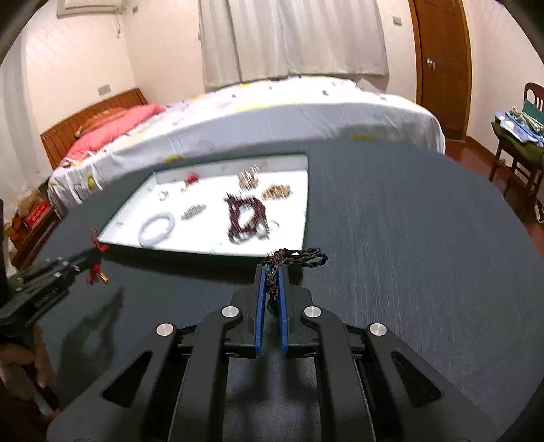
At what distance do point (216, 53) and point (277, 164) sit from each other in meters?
1.814

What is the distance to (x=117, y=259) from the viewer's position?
250mm

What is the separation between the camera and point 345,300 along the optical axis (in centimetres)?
16.7

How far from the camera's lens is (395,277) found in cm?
17.2

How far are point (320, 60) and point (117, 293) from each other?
1917 millimetres

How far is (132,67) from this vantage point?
4.788 feet

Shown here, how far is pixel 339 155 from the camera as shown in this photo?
39.1cm

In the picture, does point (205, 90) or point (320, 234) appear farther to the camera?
point (205, 90)

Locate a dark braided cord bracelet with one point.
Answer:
[296, 255]

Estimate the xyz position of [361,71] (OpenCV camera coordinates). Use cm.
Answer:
(77.0, -126.9, 135.2)

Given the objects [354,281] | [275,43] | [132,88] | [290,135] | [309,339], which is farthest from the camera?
[132,88]

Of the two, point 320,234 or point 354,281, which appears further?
point 320,234

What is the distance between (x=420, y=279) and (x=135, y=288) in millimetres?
318

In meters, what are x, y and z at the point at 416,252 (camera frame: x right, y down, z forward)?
(0.157, 0.037, 0.186)

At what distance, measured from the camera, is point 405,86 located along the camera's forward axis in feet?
4.541

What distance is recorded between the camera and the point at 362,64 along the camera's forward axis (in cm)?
130.8

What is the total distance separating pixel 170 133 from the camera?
0.575m

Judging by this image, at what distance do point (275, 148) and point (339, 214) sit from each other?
0.297m

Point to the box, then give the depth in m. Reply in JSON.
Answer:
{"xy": [292, 218], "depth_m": 0.256}
